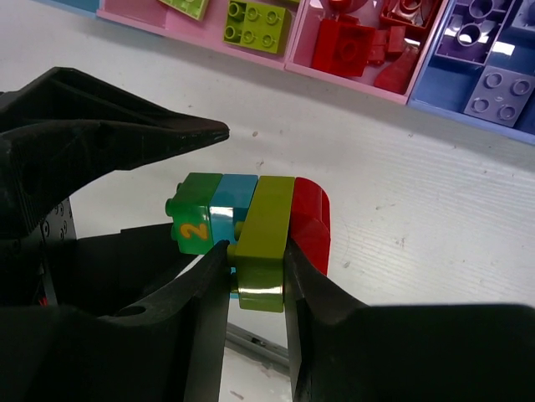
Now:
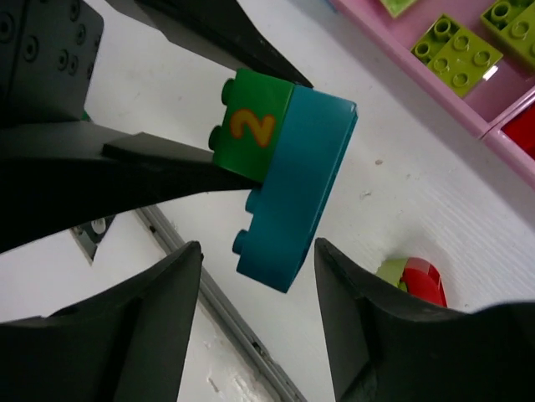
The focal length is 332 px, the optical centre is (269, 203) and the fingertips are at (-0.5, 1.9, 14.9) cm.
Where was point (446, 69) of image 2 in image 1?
[253, 37]
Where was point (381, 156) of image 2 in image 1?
[254, 128]
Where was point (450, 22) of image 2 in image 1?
[236, 3]
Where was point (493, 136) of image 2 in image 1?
[290, 68]
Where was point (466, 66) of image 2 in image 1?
[265, 29]
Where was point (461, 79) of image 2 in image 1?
[267, 39]
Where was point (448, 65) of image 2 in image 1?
[253, 34]
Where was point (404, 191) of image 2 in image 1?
[285, 144]
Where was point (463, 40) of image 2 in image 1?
[253, 11]
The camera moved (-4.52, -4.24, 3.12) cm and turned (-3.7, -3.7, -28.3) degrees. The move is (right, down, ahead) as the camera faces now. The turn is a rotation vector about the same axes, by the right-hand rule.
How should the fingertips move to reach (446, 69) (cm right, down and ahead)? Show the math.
In image 1: (253, 37)
Lens distortion: small
Corrected for the turn = (253, 37) rotated by (3.7, 3.7, 28.3) degrees = (363, 27)
Shift in x = 363 - 446 = -83 px
Pixels from centre = 363 - 269 = 94 px
Depth = (focal length * move right - pixels from centre * move ahead) / shift = (332 * (-4.52) - 94 * 3.12) / (-83) = (-1500.64 - 293.28) / (-83) = -1793.92 / (-83) = 21.6 cm
Right of the camera ≈ 11.7 cm
Down from the camera ≈ -8.9 cm
Offset = (right, down, depth) - fingertips = (11.7, -8.9, 21.6) - (-0.5, 1.9, 14.9) = (12.2, -10.8, 6.7) cm
Would closing now pinch that exact spot? no
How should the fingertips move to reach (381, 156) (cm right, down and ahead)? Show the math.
In image 1: (254, 128)
Lens distortion: small
Corrected for the turn = (254, 128) rotated by (3.7, 3.7, 28.3) degrees = (318, 113)
Shift in x = 318 - 381 = -63 px
Pixels from centre = 318 - 269 = 49 px
Depth = (focal length * move right - pixels from centre * move ahead) / shift = (332 * (-4.52) - 49 * 3.12) / (-63) = (-1500.64 - 152.88) / (-63) = -1653.52 / (-63) = 26.2 cm
Right of the camera = (x - centre x) * depth / focal length = (381 - 269) * 26.2 / 332 = 8.8 cm
Down from the camera = (y - centre y) * depth / focal length = (156 - 203) * 26.2 / 332 = -3.7 cm
Offset = (right, down, depth) - fingertips = (8.8, -3.7, 26.2) - (-0.5, 1.9, 14.9) = (9.3, -5.6, 11.3) cm
Would closing now pinch that exact spot? no
